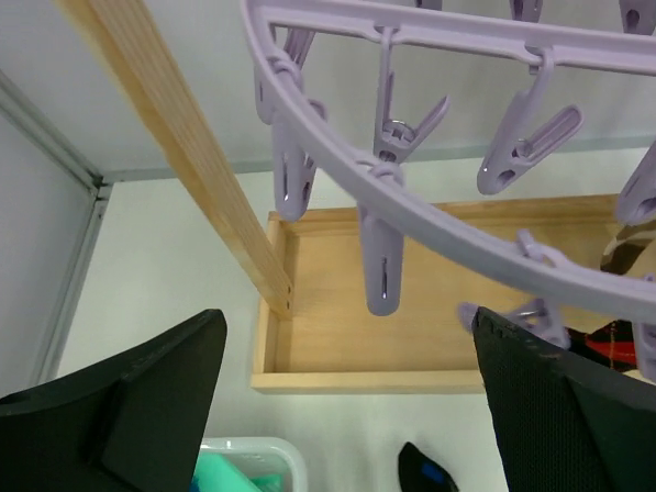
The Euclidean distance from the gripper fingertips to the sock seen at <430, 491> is 39.1 centimeters.
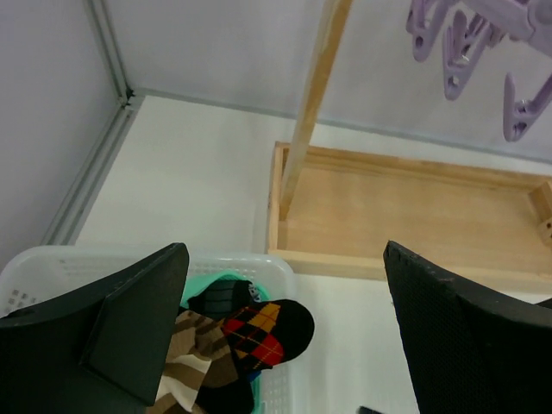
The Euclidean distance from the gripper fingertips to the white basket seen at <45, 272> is 38.1 centimeters.
